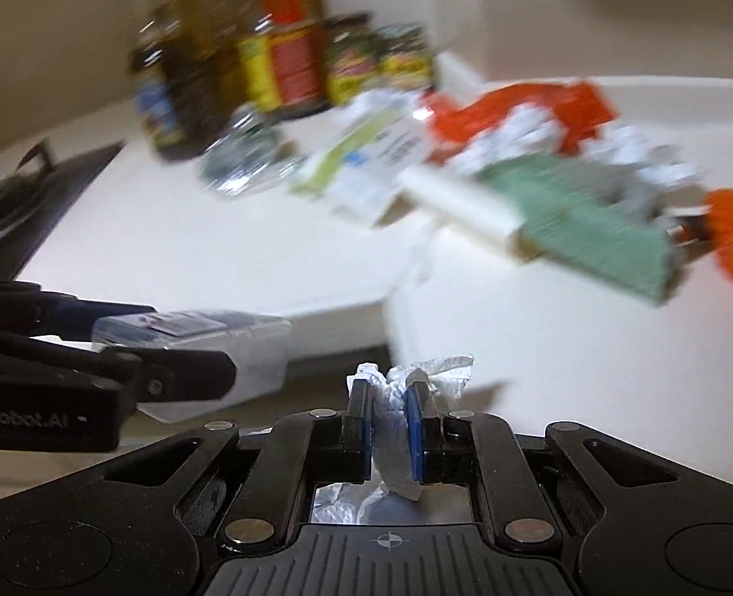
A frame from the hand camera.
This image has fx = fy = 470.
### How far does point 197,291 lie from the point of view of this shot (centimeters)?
The z-distance from the camera to point 197,291 is 32.6 centimeters.

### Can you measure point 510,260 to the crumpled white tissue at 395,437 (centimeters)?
Measured point to point, point 510,260 and the crumpled white tissue at 395,437 are 19.7 centimeters apart.

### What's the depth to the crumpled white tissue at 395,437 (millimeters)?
The z-distance from the camera to the crumpled white tissue at 395,437 is 129 millimeters.

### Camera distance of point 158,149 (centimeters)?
Point 158,149 lies at roughly 54.0 centimeters from the camera.

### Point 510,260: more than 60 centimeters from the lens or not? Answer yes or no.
no

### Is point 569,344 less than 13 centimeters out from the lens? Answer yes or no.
no

